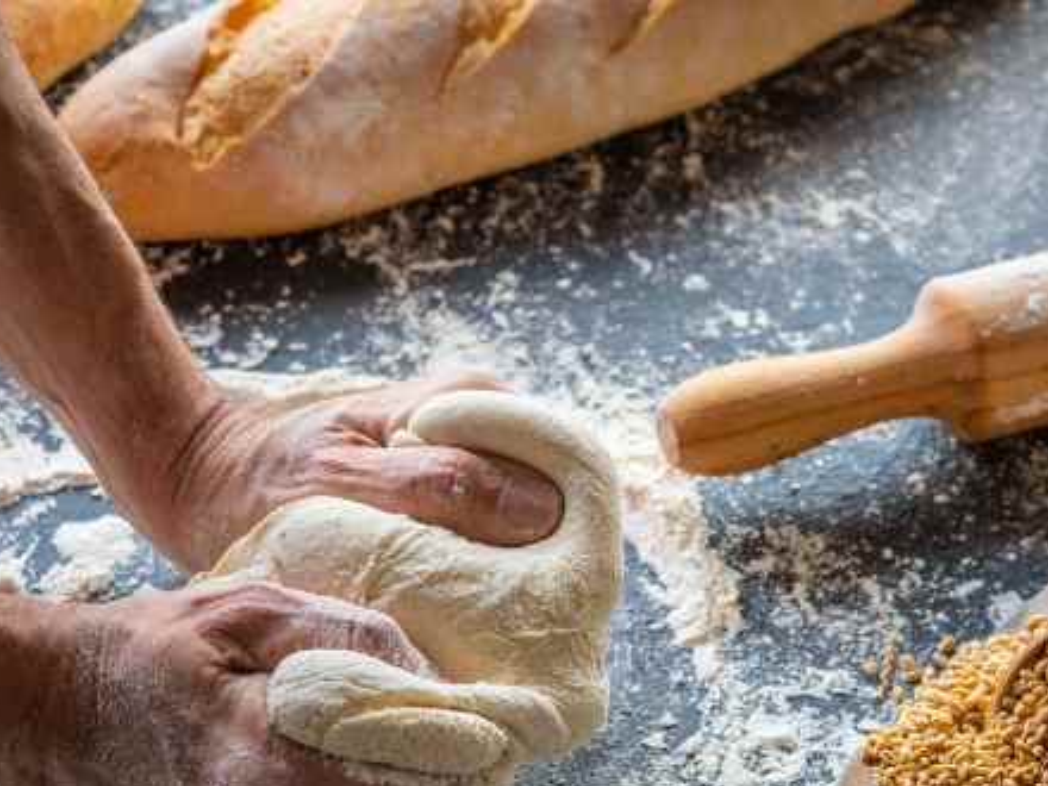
Depth order question: does the ball of dough at (458,627) come after the rolling pin handle at (813,396) going away from the camera?
no

What's the depth of the spot at (253,346) in this frame? I need it in centimeters.
111.3cm

Is the spot at (575,82) more than 84cm from where the picture was taken?
yes

What's the depth to the spot at (1,167)? I need it in centimeters.
89.5cm

Tell me the distance between the camera and the spot at (984,8). I need it in centimeters.
126.1cm

